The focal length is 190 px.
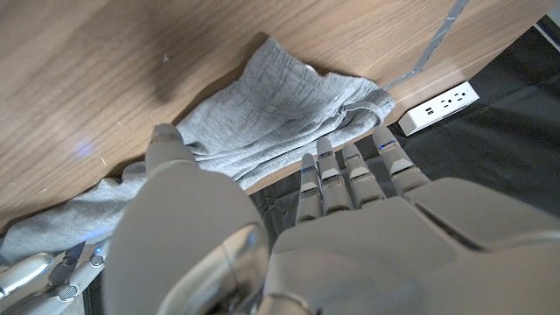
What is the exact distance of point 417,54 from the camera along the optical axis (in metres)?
0.24

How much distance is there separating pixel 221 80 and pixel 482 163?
642mm

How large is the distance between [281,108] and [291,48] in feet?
0.14

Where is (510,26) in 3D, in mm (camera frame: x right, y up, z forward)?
(335, 188, 283)

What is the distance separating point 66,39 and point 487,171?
2.369 ft

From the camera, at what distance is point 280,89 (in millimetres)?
149

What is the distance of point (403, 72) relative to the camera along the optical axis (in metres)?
0.28

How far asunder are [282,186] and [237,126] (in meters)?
0.44

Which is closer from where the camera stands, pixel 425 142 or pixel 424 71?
pixel 424 71

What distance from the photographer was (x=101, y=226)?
0.719 ft

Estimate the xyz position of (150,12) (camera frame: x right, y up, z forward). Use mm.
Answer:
(-64, 70, 95)

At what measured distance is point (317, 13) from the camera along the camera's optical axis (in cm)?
13.4

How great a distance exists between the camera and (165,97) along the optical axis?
0.473ft

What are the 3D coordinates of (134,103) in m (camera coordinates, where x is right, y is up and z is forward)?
(-0.104, 0.041, 0.138)

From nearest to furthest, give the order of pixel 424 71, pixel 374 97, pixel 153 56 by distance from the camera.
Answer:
pixel 153 56, pixel 374 97, pixel 424 71

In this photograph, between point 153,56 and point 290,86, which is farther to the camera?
point 290,86

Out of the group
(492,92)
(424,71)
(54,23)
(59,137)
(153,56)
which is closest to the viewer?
(54,23)

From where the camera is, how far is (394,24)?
175 mm

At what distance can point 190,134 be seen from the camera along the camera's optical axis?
16.4cm

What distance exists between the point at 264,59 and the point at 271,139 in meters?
0.08

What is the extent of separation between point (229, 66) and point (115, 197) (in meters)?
0.19

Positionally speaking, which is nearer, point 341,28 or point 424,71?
point 341,28

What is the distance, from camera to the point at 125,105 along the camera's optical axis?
0.14 meters
